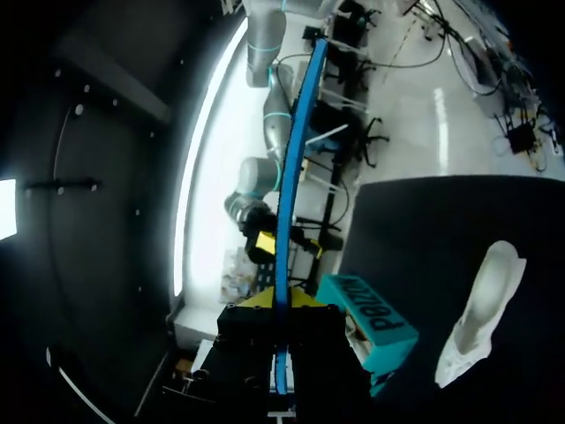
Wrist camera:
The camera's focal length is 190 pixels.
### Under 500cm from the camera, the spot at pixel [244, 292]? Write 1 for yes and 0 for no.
1

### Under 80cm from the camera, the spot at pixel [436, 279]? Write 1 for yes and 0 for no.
1

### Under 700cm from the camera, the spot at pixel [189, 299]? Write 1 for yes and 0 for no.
1

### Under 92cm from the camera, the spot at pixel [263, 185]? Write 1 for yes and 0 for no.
1

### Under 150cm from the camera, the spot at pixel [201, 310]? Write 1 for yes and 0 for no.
0

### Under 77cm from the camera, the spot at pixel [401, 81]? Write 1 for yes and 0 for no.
0

